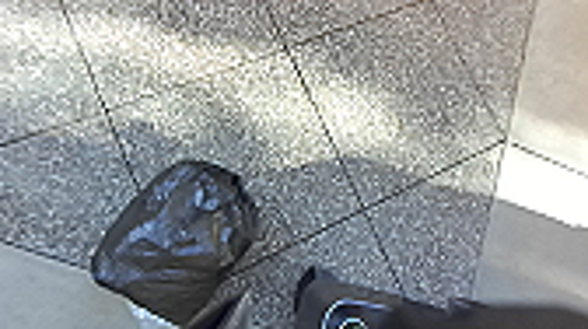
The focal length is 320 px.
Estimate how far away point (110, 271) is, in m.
0.62
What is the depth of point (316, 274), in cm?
84.3
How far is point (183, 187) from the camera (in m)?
0.65
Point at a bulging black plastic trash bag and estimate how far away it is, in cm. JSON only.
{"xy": [180, 236], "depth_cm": 62.4}
